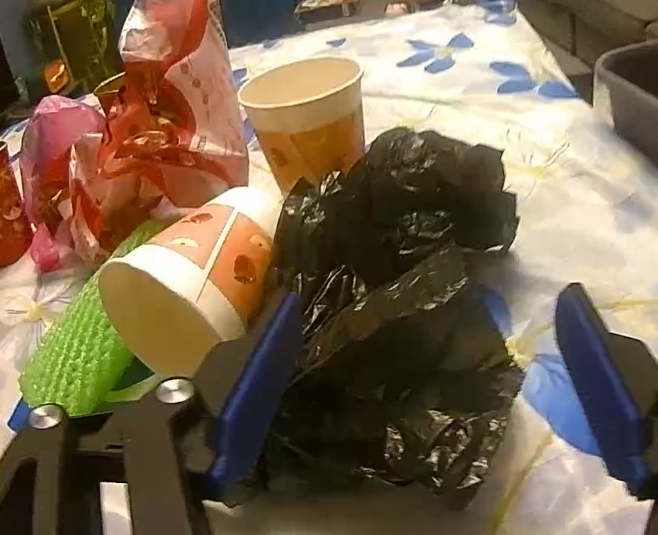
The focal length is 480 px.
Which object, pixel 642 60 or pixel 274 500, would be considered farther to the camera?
pixel 642 60

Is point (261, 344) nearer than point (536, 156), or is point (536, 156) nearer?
point (261, 344)

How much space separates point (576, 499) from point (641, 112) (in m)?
0.208

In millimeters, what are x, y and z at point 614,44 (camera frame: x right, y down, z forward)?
(989, -766, 1326)

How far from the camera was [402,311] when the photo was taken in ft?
0.399

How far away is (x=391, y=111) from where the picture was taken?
354 millimetres

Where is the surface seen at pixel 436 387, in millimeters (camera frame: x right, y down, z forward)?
(28, 33, 125)

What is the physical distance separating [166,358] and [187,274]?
0.041 m

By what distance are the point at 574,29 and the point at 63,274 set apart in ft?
6.662

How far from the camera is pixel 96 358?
20.0 centimetres

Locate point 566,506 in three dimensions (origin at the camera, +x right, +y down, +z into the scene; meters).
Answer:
(0.069, 0.080, 0.125)

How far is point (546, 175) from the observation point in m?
0.249

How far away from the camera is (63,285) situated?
0.928ft

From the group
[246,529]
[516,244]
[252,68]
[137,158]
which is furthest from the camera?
[252,68]

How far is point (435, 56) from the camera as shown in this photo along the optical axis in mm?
425

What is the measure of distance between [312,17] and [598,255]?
5.450 ft

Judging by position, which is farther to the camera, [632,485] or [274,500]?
[274,500]

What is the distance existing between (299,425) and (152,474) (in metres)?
0.069

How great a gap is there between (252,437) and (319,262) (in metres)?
0.103

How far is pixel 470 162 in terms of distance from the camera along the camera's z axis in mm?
211

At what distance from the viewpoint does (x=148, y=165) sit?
24.5cm

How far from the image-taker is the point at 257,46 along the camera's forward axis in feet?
1.952

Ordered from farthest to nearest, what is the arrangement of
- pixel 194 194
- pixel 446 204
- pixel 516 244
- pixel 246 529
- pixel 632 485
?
pixel 194 194 → pixel 516 244 → pixel 446 204 → pixel 246 529 → pixel 632 485
